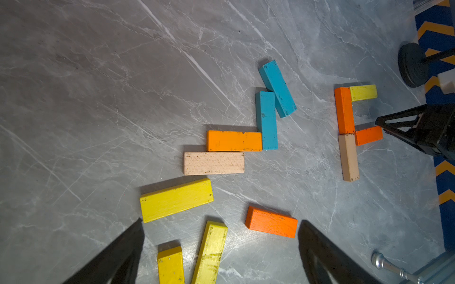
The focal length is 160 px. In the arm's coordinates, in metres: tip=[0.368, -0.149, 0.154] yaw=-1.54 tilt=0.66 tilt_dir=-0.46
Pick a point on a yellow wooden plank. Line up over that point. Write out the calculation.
Yellow wooden plank: at (171, 273)
Going straight down, the gripper lands at: (190, 190)
Error right in the picture: about -0.022 m
Error up in the picture: about -0.091 m
Picture right, in the arm's axes = (cos(yaw), sin(yaw)) = (cos(-1.54), sin(-1.54)) = (0.031, -1.000)
Picture up, in the arm's axes = (-sin(yaw), cos(yaw)) = (1.000, 0.031)
Move = error right * picture right + error up * picture up = -0.022 * (0.031, -1.000) + (-0.091) * (1.000, 0.031) = (-0.092, 0.019) m
Goal = tip + move = (0.368, -0.149) + (-0.092, 0.019) = (0.276, -0.130) m
Distance to move = sqrt((-0.092)^2 + 0.019^2) = 0.094 m
Lined up before moving (within 0.02 m)? 0.094 >= 0.02, so no
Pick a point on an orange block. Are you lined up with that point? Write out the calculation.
Orange block: at (264, 221)
Going straight down, the gripper lands at: (190, 190)
Error right in the picture: about 0.112 m
Error up in the picture: about -0.050 m
Picture right, in the arm's axes = (cos(yaw), sin(yaw)) = (cos(-1.54), sin(-1.54)) = (0.031, -1.000)
Picture up, in the arm's axes = (-sin(yaw), cos(yaw)) = (1.000, 0.031)
Move = error right * picture right + error up * picture up = 0.112 * (0.031, -1.000) + (-0.050) * (1.000, 0.031) = (-0.047, -0.114) m
Goal = tip + move = (0.368, -0.149) + (-0.047, -0.114) = (0.321, -0.263) m
Distance to move = sqrt((-0.047)^2 + (-0.114)^2) = 0.123 m
Lined up (within 0.02 m)? 0.123 >= 0.02, so no
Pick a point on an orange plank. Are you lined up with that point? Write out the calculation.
Orange plank: at (343, 103)
Going straight down, the gripper lands at: (190, 190)
Error right in the picture: about 0.305 m
Error up in the picture: about 0.143 m
Picture right, in the arm's axes = (cos(yaw), sin(yaw)) = (cos(-1.54), sin(-1.54)) = (0.031, -1.000)
Picture up, in the arm's axes = (-sin(yaw), cos(yaw)) = (1.000, 0.031)
Move = error right * picture right + error up * picture up = 0.305 * (0.031, -1.000) + 0.143 * (1.000, 0.031) = (0.152, -0.301) m
Goal = tip + move = (0.368, -0.149) + (0.152, -0.301) = (0.520, -0.450) m
Distance to move = sqrt(0.152^2 + (-0.301)^2) = 0.337 m
Lined up (within 0.02 m)? 0.337 >= 0.02, so no
